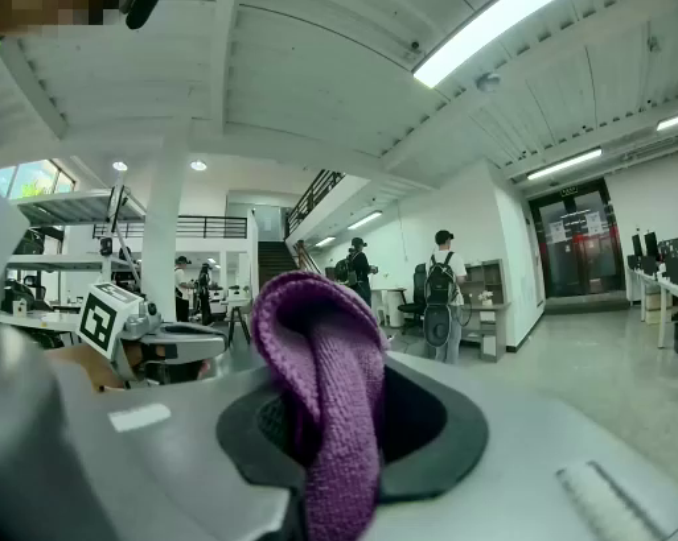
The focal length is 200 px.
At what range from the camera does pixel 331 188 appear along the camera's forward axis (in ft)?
13.37

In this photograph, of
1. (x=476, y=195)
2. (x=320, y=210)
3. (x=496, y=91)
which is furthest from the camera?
(x=320, y=210)

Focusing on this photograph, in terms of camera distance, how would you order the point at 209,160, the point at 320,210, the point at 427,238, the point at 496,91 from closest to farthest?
the point at 496,91
the point at 427,238
the point at 320,210
the point at 209,160

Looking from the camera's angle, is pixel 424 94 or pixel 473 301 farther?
pixel 473 301

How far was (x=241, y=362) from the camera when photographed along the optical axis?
94.19 inches

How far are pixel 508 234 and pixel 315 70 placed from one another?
3.01 meters

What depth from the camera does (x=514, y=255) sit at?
2.25 meters

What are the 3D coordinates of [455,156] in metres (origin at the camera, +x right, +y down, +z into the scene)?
(1.655, -1.629, 2.296)

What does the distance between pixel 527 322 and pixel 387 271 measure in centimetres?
285.8

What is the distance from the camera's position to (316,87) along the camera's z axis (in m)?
1.30

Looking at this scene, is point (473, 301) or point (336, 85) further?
point (473, 301)

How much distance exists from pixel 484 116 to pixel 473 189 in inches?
45.13

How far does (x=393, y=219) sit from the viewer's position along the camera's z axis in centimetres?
404.4

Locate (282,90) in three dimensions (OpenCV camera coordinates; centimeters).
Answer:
(-52.2, -152.4, 129.5)

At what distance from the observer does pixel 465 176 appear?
98.41 inches

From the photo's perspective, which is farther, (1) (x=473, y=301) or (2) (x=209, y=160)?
(2) (x=209, y=160)

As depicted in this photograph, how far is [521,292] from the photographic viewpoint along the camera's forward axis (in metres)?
2.26

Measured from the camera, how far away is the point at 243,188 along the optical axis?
670.6cm

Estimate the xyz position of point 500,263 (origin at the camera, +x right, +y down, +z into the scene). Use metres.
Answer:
(2.117, -0.060, 2.150)

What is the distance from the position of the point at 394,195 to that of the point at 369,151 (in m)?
1.59

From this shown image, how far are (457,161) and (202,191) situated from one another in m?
7.68

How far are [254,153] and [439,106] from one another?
197.0 centimetres

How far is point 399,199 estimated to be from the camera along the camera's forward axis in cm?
383.1
